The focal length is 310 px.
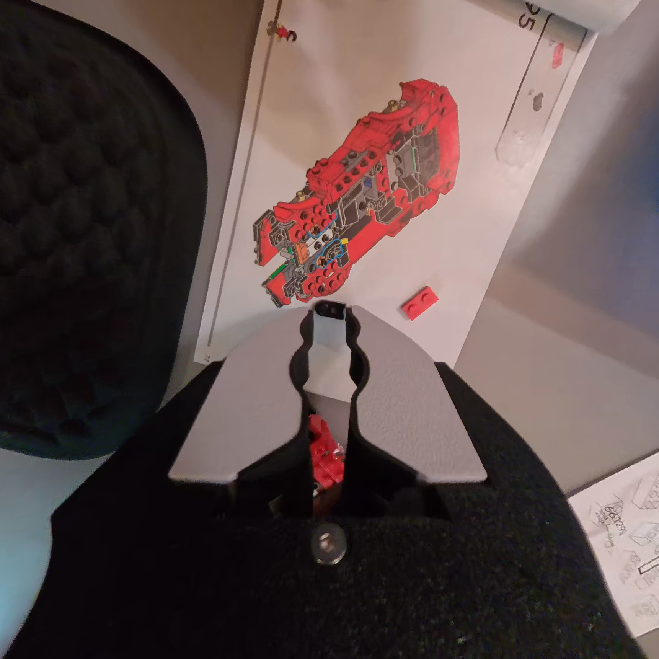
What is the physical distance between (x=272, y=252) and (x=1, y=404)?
0.138 m

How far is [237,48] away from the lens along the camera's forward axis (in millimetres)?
122

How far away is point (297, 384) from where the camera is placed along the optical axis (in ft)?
0.340

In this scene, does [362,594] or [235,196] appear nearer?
[362,594]

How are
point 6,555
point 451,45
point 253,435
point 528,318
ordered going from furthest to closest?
point 6,555
point 528,318
point 451,45
point 253,435

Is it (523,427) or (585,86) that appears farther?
(523,427)

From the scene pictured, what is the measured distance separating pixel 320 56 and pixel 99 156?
93mm

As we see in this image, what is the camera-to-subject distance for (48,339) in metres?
0.132

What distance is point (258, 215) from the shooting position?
13.7 centimetres

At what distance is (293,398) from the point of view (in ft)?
0.267

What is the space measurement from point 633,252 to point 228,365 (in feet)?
0.613

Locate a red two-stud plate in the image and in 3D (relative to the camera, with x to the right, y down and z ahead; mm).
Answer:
(420, 303), at (43, -12, 145)

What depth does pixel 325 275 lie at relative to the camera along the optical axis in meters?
0.145

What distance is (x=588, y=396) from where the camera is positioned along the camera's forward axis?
16.2 cm

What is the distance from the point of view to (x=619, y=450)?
0.171 m

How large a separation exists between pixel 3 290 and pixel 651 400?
312 mm

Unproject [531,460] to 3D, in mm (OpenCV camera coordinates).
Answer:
(44, 28, 66)

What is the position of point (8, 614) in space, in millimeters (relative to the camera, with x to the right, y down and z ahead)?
(-201, 178, 195)

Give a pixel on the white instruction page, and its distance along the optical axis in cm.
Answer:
[424,62], 12.3 cm
